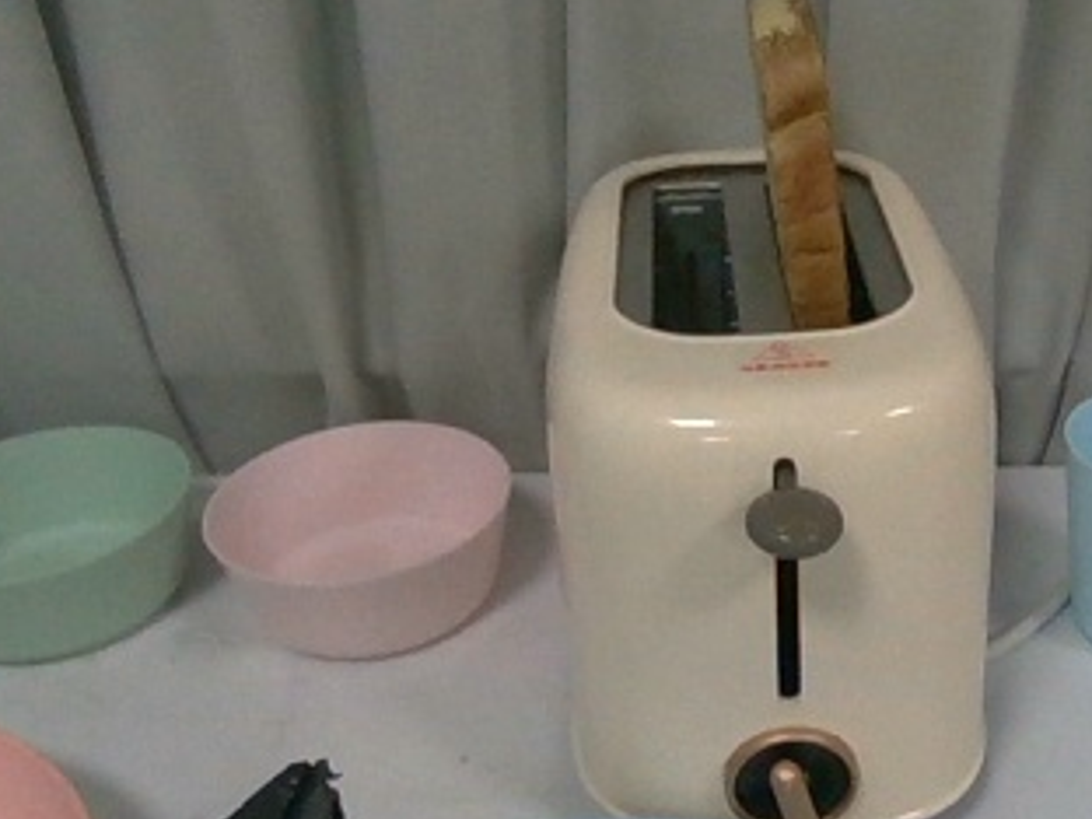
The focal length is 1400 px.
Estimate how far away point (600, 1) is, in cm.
50.8
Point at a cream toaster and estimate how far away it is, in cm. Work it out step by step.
Location: (771, 484)
Endpoints: (554, 497), (992, 497)
Size in pixels = 992 - 554 = 438 px
Actual size ≈ 12.1 cm
Distance = focal length * actual size / size in pixels = 1400 * 12.1 / 438 = 38.7 cm
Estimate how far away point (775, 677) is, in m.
0.391
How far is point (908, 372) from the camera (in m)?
0.375
